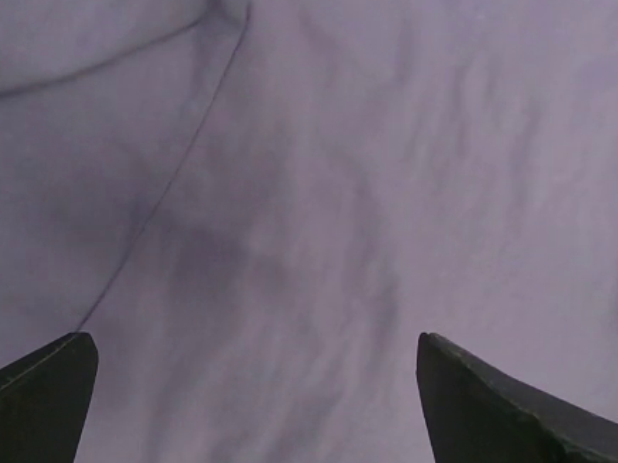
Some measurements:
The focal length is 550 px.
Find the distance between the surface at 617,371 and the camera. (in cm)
29.7 centimeters
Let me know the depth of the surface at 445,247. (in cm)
23.0 centimeters
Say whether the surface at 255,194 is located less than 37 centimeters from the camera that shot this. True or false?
true
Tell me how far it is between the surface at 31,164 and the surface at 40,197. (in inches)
0.4 inches
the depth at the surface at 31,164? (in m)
0.162 meters
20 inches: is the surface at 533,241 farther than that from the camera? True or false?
false
